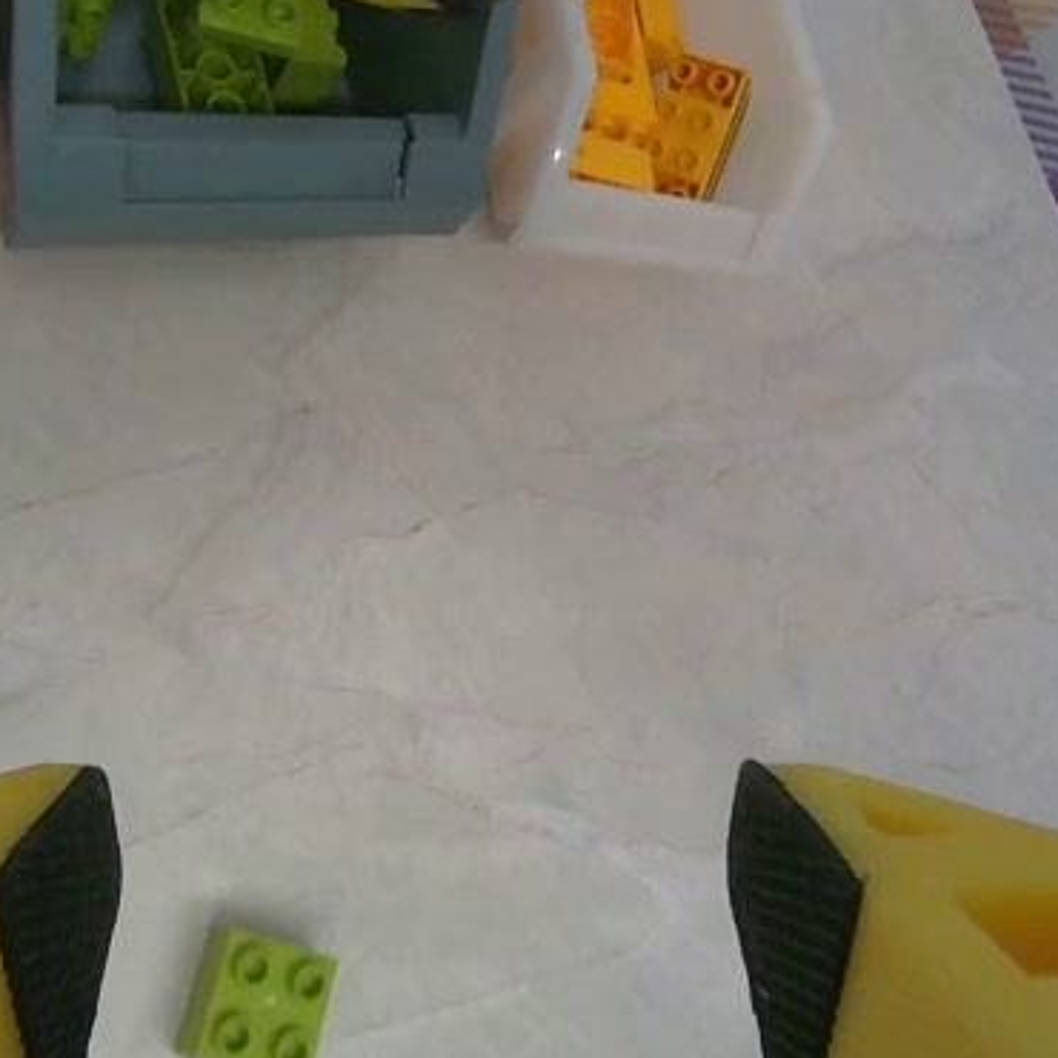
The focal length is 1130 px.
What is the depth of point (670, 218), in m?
0.424
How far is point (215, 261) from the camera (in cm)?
38.1
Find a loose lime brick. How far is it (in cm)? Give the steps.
Position in the image: (261, 999)
Opposite edges: (192, 988), (323, 1021)
Size in the image = √((323 − 192)² + (1021 − 988)²) = 135 px
True size ≈ 3.5 cm
Distance = focal length × true size ÷ size in the image = 1130 × 3.5 ÷ 135 = 29.3 cm
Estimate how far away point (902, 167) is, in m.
0.578
